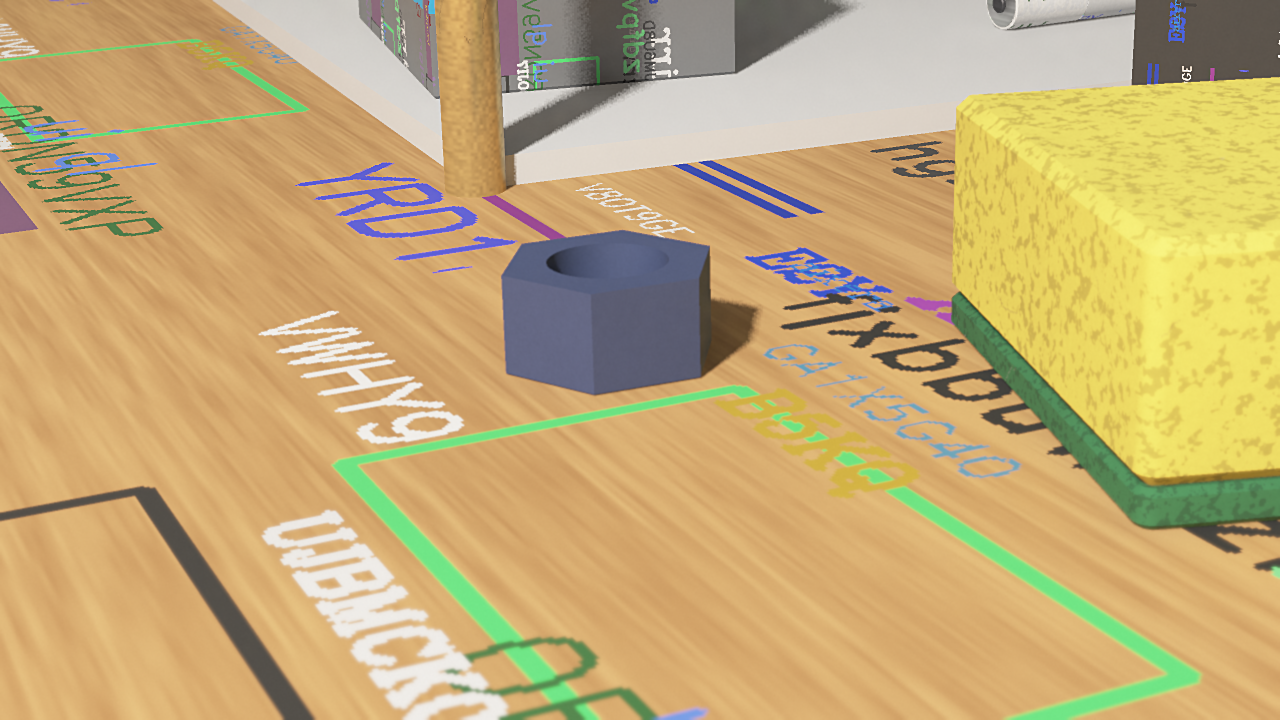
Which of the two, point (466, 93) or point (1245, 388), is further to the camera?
point (466, 93)

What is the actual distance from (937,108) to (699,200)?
0.266ft

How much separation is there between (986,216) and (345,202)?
0.542ft

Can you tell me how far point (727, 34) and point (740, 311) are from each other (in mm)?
172

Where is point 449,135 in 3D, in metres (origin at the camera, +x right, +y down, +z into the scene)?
(-0.041, -0.048, 0.457)

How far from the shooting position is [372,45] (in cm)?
59.0

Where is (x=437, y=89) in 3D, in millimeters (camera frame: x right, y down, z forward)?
(-49, -66, 521)

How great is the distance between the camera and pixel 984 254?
34.7 centimetres

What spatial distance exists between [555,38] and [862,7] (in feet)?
0.442

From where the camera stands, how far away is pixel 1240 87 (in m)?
0.357

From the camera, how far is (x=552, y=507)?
300mm

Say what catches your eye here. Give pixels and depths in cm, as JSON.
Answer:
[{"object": "nut", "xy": [609, 314], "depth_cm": 33.8}]

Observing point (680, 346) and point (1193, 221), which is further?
point (680, 346)

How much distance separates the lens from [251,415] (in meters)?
0.337

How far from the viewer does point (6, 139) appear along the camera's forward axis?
524 mm

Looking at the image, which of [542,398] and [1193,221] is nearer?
[1193,221]

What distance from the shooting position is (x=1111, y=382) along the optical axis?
11.48 inches

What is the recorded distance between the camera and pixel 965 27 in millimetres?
593
